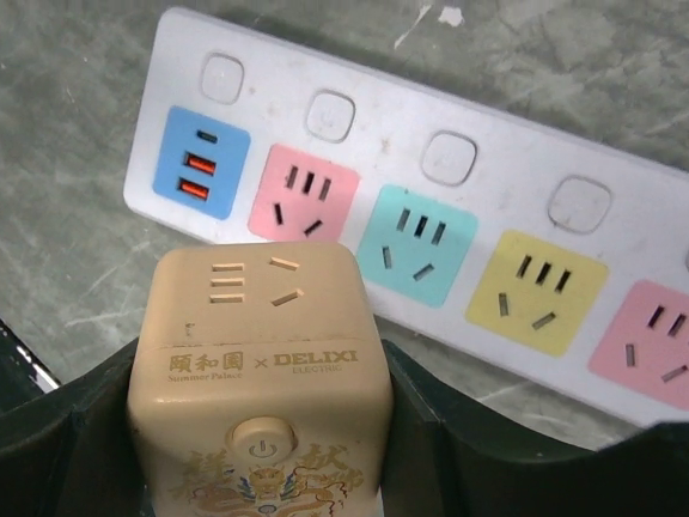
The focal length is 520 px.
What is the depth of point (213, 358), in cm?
10.9
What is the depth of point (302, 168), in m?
0.183
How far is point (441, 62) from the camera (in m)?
0.188
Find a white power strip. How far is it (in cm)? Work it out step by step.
Position in the image: (571, 260)
Opposite edges: (433, 336), (506, 115)
Apparent size = √((506 − 433)² + (336 − 115)²) = 233 px
True size ≈ 7.6 cm
Depth = focal length × true size / apparent size = 520 × 7.6 / 233 = 17.0 cm
